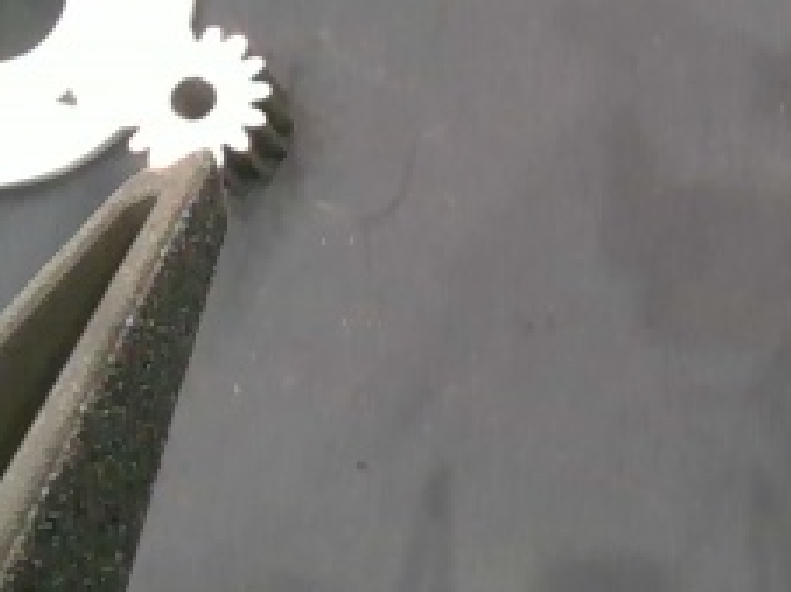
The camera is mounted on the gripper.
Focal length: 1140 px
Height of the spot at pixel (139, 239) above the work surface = 27.2 cm.
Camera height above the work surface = 37.6 cm.
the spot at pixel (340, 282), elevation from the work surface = 0.0 cm.
